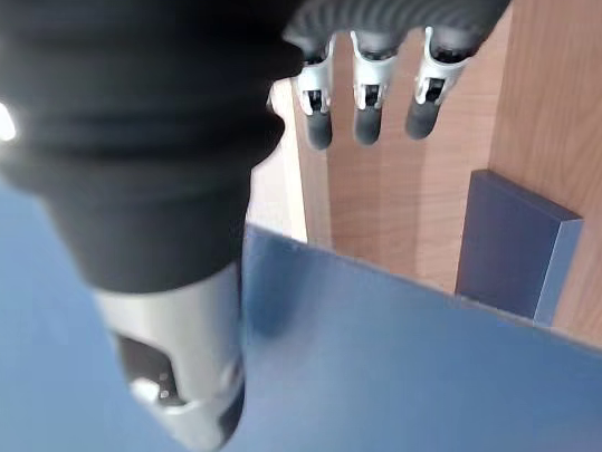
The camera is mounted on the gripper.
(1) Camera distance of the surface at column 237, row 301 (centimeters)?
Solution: Looks like 8.5 centimeters.
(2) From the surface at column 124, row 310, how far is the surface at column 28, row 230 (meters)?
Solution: Estimated: 0.080 meters.
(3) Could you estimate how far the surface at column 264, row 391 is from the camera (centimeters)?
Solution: About 10.5 centimeters.
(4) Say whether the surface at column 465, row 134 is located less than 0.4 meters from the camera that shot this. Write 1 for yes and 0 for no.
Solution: 0
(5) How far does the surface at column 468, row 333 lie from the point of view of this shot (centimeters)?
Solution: Its depth is about 9.8 centimeters.
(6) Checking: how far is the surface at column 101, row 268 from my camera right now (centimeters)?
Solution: I'd say 6.9 centimeters.
